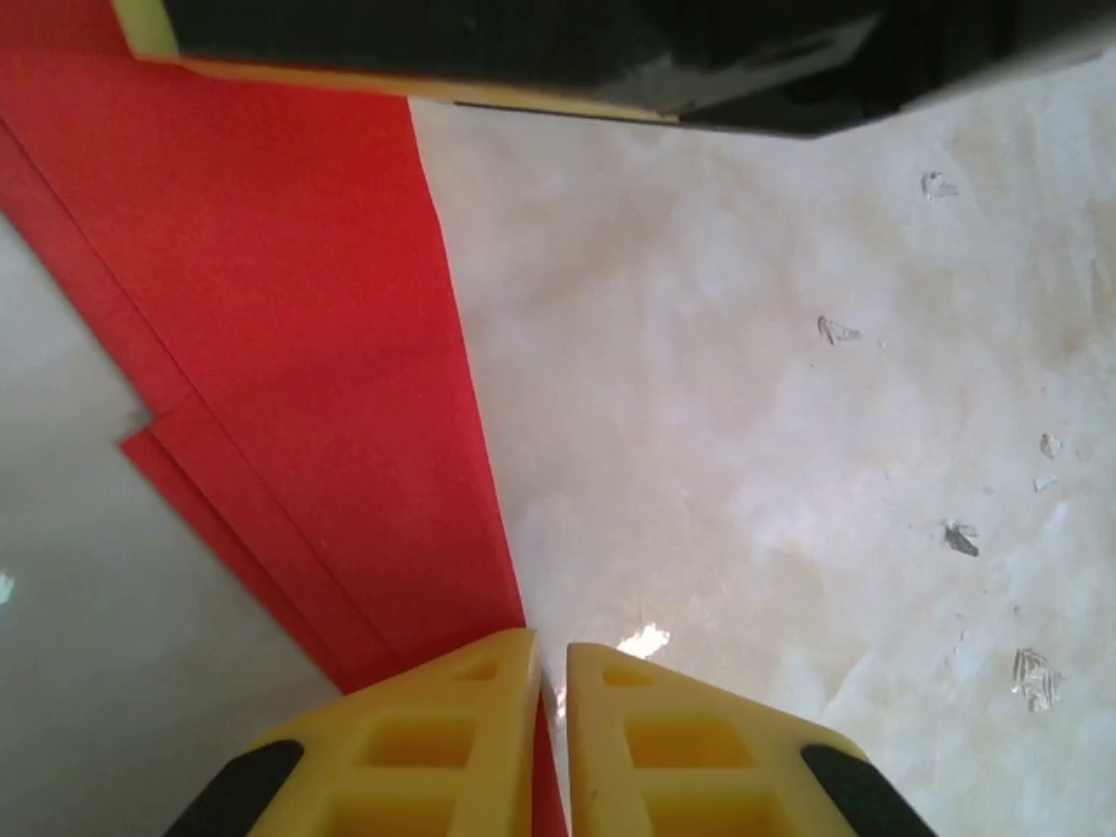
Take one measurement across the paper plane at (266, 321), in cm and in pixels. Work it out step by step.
True size ≈ 4.2 cm
Edge pixels: (115, 362), (448, 273)
Apparent size = sqrt((448 - 115)^2 + (362 - 273)^2) = 345 px
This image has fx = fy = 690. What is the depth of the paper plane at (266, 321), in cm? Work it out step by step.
Distance from the camera = focal length * true size / apparent size = 690 * 4.2 / 345 = 8.4 cm
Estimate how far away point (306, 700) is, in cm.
8.2
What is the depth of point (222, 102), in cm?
8.2
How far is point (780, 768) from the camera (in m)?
0.060
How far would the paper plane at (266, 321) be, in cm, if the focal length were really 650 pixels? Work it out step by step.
Distance from the camera = focal length * true size / apparent size = 650 * 4.2 / 345 = 7.9 cm
